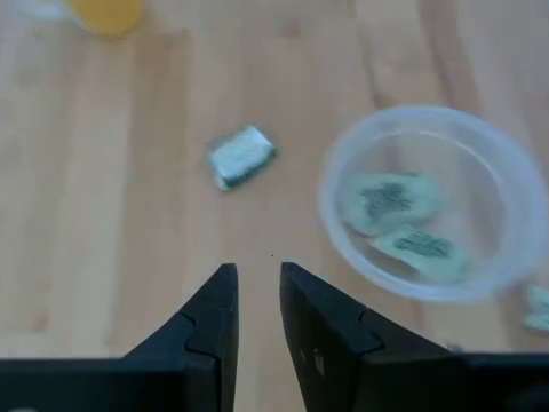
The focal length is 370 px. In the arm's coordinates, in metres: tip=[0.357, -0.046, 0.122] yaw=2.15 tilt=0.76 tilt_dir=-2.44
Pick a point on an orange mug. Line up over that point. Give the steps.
Orange mug: pixel (108, 17)
Spot straight below the gripper: (263, 323)
Offset right in the image ≈ -0.118 m
Offset up in the image ≈ 0.244 m
Image right, in the arm's axes = (cos(yaw), sin(yaw)) = (cos(2.15), sin(2.15)) = (-0.547, 0.837)
Image up, in the arm's axes = (-sin(yaw), cos(yaw)) = (-0.837, -0.547)
Move = offset right × image right + offset up × image up = -0.118 × (-0.547, 0.837) + 0.244 × (-0.837, -0.547) = (-0.140, -0.232) m
New position = tip + move = (0.357, -0.046) + (-0.140, -0.232) = (0.217, -0.278) m
Length of the move = √((-0.140)² + (-0.232)²) = 0.271 m
Lined up before the move (within 0.02 m)? 0.271 ≥ 0.02, so no
